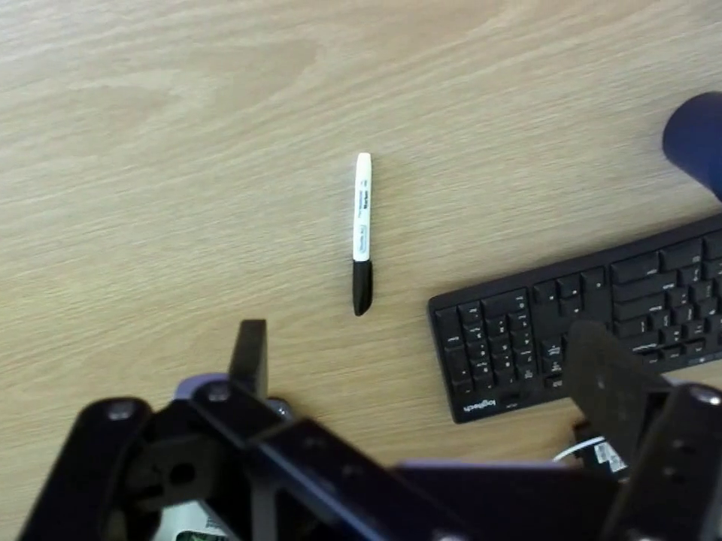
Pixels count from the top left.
Prompt: Roughly how much farther back than the surface at <244, 369> is the surface at <673, 225>?
Response: Approx. 13.9 in

Prompt: how far away is the surface at <173, 129> from the camera in this shot
Response: Approx. 15.5 in

Prompt: How far away from the viewer does the surface at <326, 48> sit?
Response: Approx. 15.0 in

